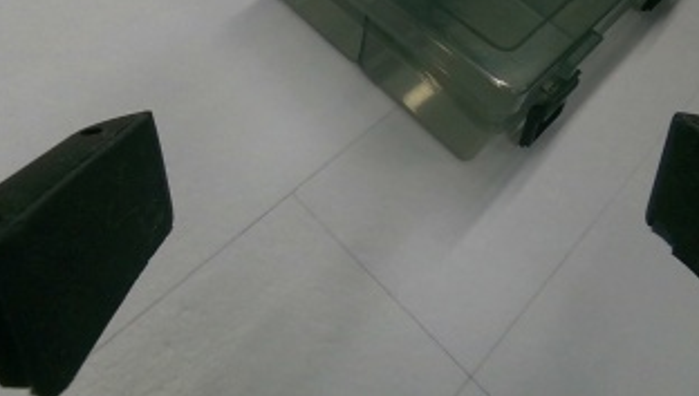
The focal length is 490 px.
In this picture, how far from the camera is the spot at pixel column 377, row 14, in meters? 0.173 meters
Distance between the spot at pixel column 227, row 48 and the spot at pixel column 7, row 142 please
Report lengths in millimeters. 90 millimeters
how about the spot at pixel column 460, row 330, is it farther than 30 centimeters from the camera No
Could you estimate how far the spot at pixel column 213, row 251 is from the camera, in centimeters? 17.8 centimeters
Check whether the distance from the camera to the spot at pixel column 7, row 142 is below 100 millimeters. No
